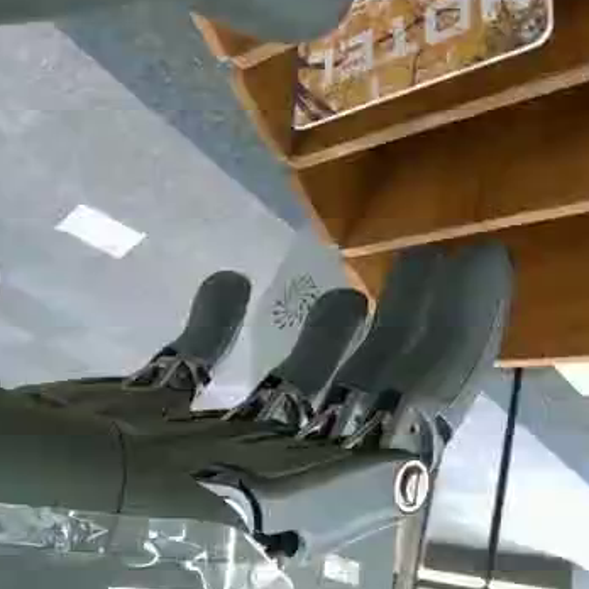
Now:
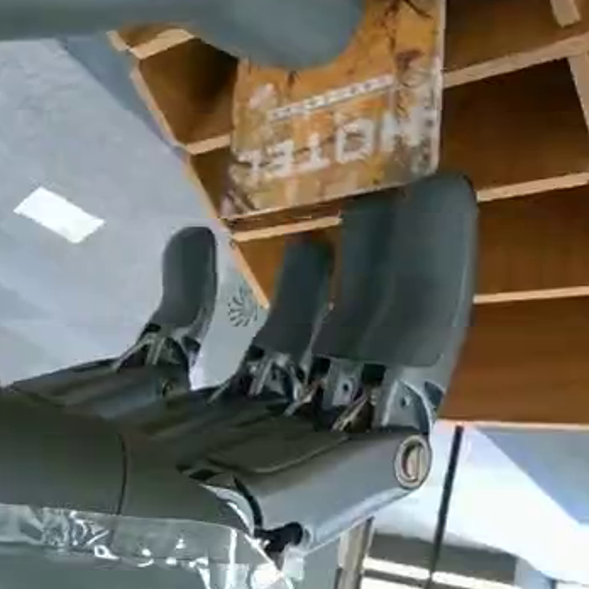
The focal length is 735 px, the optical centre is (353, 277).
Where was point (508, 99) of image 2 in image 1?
out of view
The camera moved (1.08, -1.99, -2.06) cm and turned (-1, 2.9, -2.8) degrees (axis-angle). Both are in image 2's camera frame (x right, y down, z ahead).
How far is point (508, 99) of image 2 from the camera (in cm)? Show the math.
Match in image 1: out of view, so can't triangulate
Estimated depth ≈ 16.1 cm
